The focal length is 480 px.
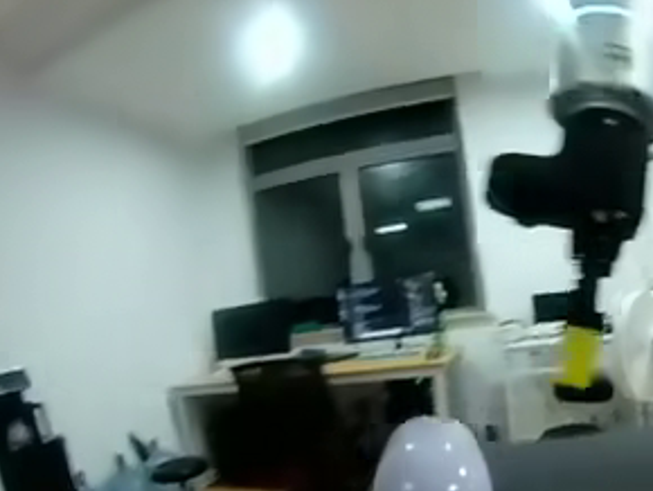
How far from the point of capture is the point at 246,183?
3706mm

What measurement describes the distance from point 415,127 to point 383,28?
939 mm

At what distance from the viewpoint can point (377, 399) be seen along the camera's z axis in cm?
236.2

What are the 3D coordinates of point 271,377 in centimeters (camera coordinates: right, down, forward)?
(-24.8, 55.6, 199.0)

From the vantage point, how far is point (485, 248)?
2862 millimetres

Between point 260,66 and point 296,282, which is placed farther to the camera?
point 296,282

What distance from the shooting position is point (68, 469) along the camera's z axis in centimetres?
166.3

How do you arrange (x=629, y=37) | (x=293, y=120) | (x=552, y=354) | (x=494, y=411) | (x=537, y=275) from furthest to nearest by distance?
(x=293, y=120) > (x=537, y=275) > (x=494, y=411) > (x=552, y=354) > (x=629, y=37)

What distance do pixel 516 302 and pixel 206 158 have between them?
2.46 meters

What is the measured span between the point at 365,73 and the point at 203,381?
2.14m

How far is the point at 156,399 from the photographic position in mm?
2582

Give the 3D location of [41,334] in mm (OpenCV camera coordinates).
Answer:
(-1407, 325, 1990)

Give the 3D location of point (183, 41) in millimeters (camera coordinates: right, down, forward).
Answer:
(-794, -1114, 2307)

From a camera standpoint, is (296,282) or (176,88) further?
(296,282)

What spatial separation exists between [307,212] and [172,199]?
1.00 metres

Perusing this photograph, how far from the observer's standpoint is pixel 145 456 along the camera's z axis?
2029mm

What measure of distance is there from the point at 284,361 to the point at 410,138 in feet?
6.31

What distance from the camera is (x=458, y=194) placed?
10.100 feet

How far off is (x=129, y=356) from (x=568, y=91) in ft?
8.66

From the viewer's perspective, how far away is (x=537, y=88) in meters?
2.81

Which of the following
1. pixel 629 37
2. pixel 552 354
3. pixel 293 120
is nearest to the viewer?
pixel 629 37

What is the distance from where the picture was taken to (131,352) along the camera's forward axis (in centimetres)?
251.5

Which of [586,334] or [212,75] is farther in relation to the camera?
[212,75]
